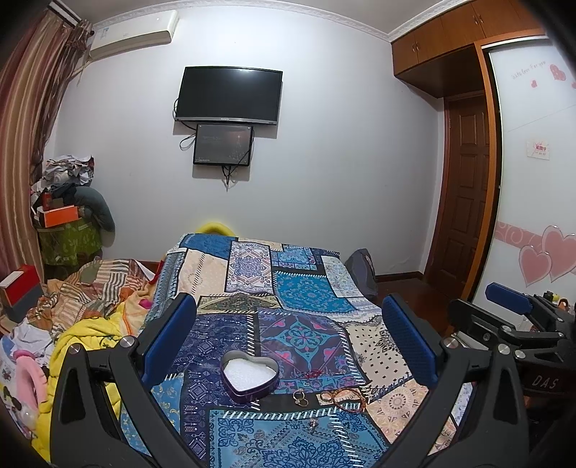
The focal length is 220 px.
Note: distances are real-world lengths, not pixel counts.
- direct distance pixel [402, 380]–pixel [141, 215]: 1.78 m
- pixel [402, 380] distance to camera: 0.29 m
- camera distance difference pixel [141, 215] vs pixel [327, 345]: 0.99 m
- closer one (pixel [347, 375], pixel [421, 128]): pixel [347, 375]
- pixel [425, 214] camera depth: 1.98 m
